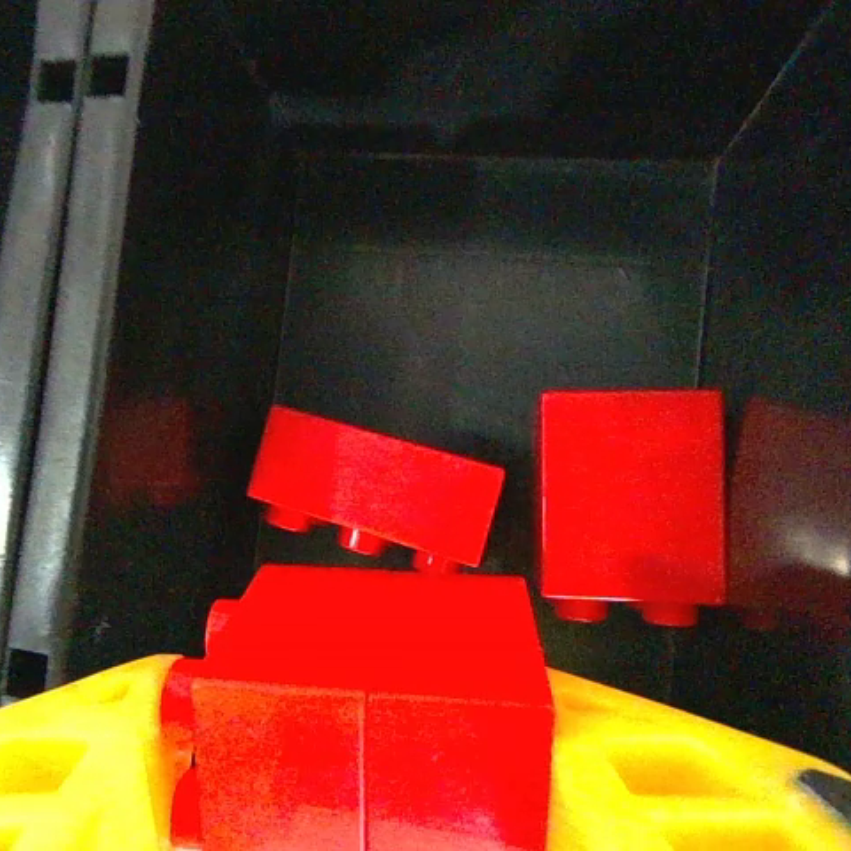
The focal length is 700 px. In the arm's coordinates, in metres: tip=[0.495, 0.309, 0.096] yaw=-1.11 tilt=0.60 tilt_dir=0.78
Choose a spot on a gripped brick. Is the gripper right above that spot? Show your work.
Gripped brick: pixel (374, 710)
Spot straight below the gripper: (349, 700)
Gap right in the picture ~ 0.008 m
Gap up in the picture ~ 0.005 m
Picture right, in the arm's axes = (cos(yaw), sin(yaw)) = (cos(-1.11), sin(-1.11)) = (0.445, -0.896)
Picture up, in the arm's axes = (-sin(yaw), cos(yaw)) = (0.896, 0.445)
Move = gap right * picture right + gap up * picture up = 0.008 * (0.445, -0.896) + 0.005 * (0.896, 0.445) = (0.008, -0.005) m
Target = tip + move = (0.495, 0.309) + (0.008, -0.005) = (0.503, 0.304) m
Length of the move = sqrt(0.008**2 + (-0.005)**2) = 0.009 m
Lined up (within 0.02 m)? 0.009 < 0.02, so yes
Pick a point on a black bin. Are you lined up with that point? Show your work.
Black bin: pixel (490, 268)
Spot straight below the gripper: (349, 700)
Gap right in the picture ~ 0.019 m
Gap up in the picture ~ 0.083 m
Picture right, in the arm's axes = (cos(yaw), sin(yaw)) = (cos(-1.11), sin(-1.11)) = (0.445, -0.896)
Picture up, in the arm's axes = (-sin(yaw), cos(yaw)) = (0.896, 0.445)
Move = gap right * picture right + gap up * picture up = 0.019 * (0.445, -0.896) + 0.083 * (0.896, 0.445) = (0.083, 0.020) m
Target = tip + move = (0.495, 0.309) + (0.083, 0.020) = (0.578, 0.329) m
Length of the move = sqrt(0.083**2 + 0.020**2) = 0.085 m
Lined up (within 0.02 m)? 0.085 >= 0.02, so no
